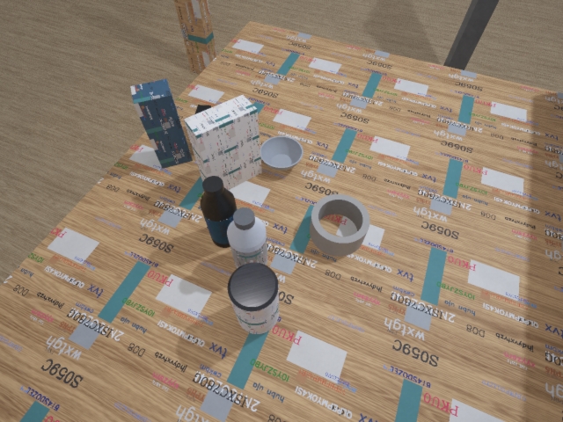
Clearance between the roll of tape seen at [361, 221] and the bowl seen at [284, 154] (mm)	102 mm
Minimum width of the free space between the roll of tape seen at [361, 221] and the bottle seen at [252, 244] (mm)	84 mm
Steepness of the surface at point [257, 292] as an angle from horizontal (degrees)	0 degrees
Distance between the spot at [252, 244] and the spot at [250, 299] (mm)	92 mm
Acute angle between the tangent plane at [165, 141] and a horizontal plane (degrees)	90 degrees
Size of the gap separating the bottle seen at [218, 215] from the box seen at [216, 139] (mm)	61 mm
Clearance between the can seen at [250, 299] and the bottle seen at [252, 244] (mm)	34 mm
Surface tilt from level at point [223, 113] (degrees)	0 degrees
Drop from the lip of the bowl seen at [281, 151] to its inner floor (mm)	31 mm
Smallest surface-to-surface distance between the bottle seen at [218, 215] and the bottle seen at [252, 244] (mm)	11 mm
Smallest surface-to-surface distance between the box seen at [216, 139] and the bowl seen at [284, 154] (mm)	5 mm
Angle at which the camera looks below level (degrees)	56 degrees
